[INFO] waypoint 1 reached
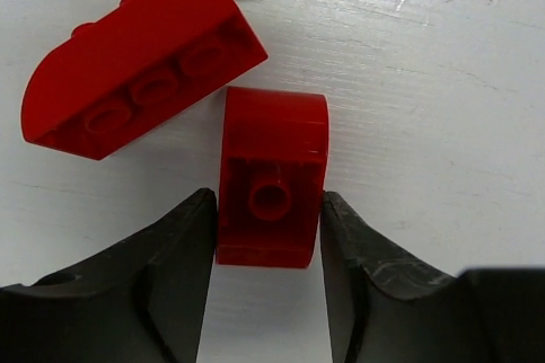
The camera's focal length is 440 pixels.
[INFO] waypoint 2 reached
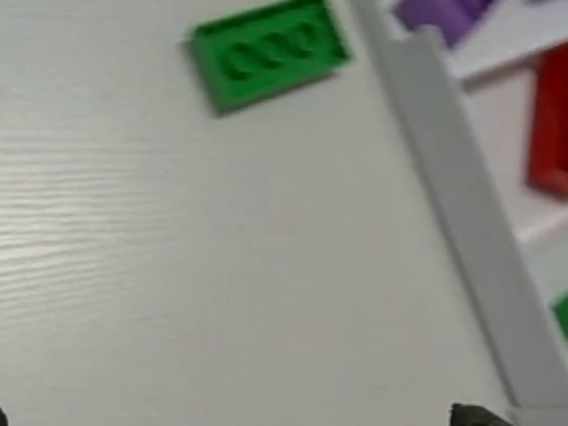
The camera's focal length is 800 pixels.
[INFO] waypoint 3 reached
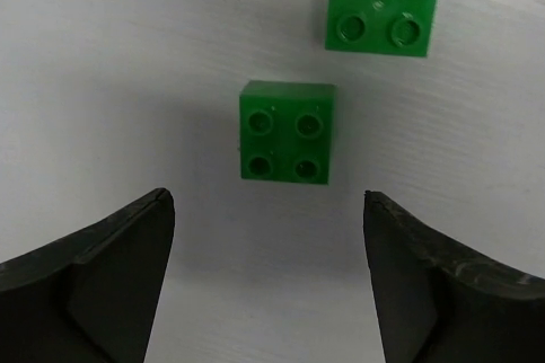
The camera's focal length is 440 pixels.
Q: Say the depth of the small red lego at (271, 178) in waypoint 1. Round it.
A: 13 cm
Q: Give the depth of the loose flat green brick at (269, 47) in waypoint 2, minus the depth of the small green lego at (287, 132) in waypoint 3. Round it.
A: 17 cm
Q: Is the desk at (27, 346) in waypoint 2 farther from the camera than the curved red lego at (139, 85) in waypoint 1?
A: yes
